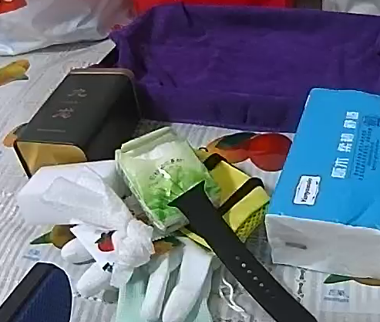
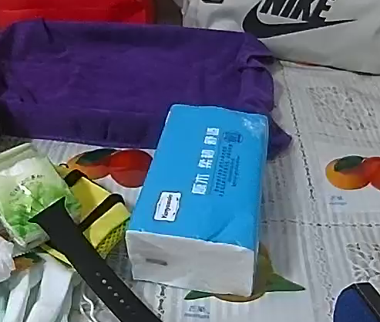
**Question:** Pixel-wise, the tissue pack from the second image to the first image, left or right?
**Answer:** right

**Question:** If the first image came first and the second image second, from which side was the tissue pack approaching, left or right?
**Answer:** right

